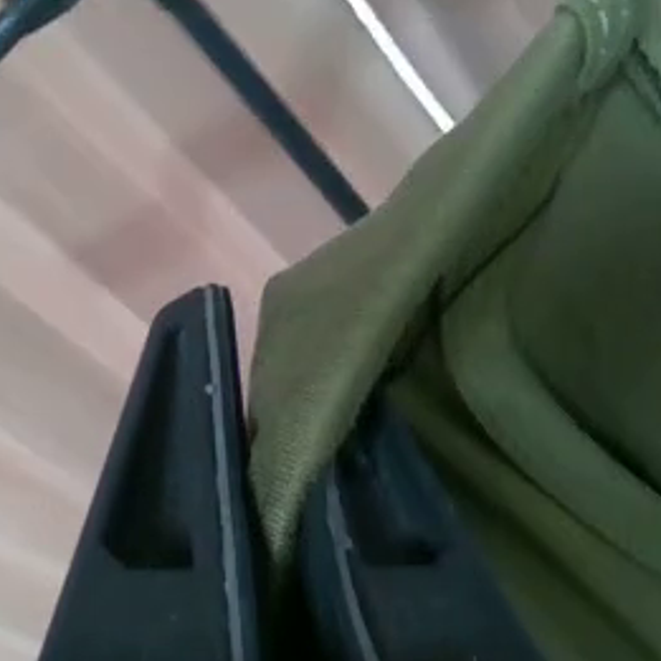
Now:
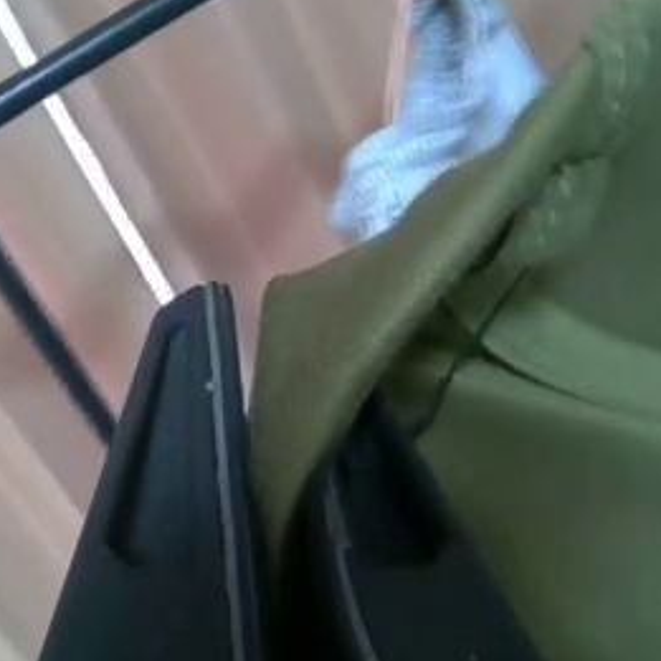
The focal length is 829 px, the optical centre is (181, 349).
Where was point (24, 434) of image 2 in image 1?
[253, 222]
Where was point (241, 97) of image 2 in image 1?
out of view
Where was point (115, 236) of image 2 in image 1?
out of view
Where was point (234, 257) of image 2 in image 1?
out of view
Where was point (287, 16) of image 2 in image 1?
out of view
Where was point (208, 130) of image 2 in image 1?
out of view
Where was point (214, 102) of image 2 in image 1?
out of view
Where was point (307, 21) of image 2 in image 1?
out of view
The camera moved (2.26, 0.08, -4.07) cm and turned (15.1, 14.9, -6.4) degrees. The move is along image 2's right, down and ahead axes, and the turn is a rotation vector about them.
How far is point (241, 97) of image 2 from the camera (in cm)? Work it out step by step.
Match in image 1: out of view, so can't triangulate
Depth by eye: about 83.8 cm
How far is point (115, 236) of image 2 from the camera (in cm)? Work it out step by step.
Match in image 1: out of view, so can't triangulate
Depth by eye: about 86.1 cm
